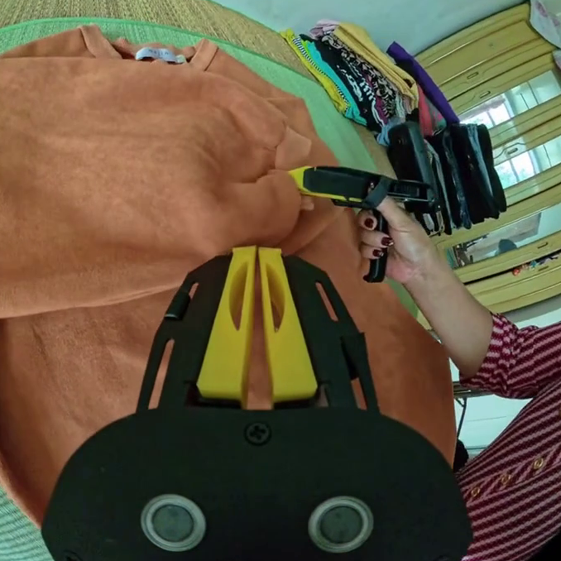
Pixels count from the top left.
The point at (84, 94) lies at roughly 102 millimeters from the camera.
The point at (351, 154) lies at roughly 486 millimeters from the camera.
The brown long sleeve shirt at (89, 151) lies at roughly 107 millimeters from the camera.
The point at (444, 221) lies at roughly 755 millimeters from the camera.
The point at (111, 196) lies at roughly 116 millimeters from the camera.
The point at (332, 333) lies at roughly 83 millimeters from the camera.
